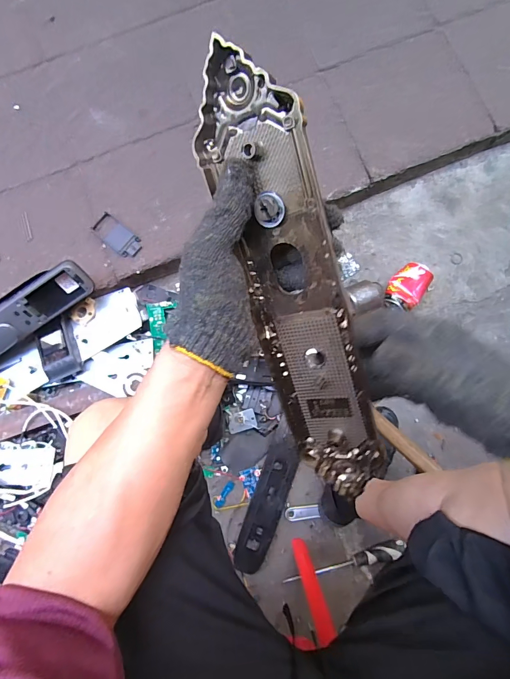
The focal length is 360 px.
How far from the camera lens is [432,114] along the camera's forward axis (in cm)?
78.3

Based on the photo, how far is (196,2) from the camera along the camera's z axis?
0.955 m

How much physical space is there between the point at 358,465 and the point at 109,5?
1.311 meters

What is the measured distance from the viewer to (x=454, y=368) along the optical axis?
0.222 metres

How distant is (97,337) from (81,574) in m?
0.629

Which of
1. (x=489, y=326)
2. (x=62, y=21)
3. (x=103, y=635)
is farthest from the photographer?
(x=62, y=21)

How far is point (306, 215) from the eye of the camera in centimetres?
24.0

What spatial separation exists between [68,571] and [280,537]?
1.891 feet

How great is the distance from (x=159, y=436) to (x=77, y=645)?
0.411 feet

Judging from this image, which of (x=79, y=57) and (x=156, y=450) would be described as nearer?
(x=156, y=450)

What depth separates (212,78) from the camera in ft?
0.735

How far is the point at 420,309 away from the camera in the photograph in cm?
81.5

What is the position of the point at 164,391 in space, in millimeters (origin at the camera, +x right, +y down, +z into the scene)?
(-65, 37, 254)

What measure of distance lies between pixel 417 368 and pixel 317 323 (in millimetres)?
80

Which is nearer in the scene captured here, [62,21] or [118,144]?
[118,144]

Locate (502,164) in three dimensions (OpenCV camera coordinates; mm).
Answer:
(569, -403, 818)

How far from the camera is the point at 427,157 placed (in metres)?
0.779

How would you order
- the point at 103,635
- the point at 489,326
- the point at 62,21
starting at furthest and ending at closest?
the point at 62,21 → the point at 489,326 → the point at 103,635

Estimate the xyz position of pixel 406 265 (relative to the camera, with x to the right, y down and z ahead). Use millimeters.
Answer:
(341, -167, 799)

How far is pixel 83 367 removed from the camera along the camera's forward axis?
770mm

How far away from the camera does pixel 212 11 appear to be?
0.944m

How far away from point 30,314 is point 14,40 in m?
0.790

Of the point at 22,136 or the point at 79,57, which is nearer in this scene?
the point at 22,136
